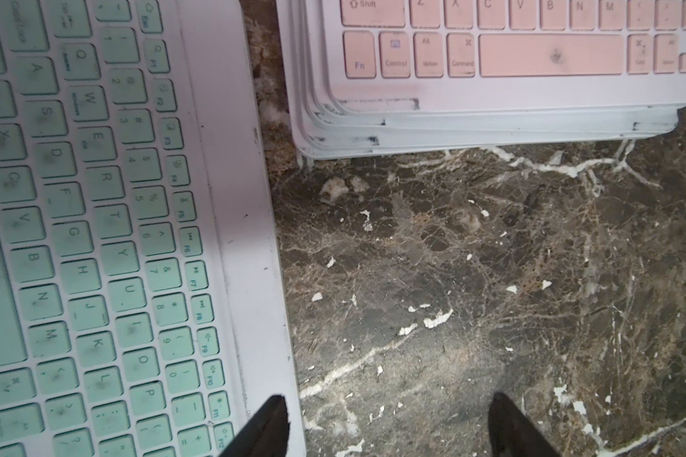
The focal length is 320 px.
Looking at this frame, how far are the fingertips from the mint-green keypad seen at (x=32, y=261) in cm?
17.4
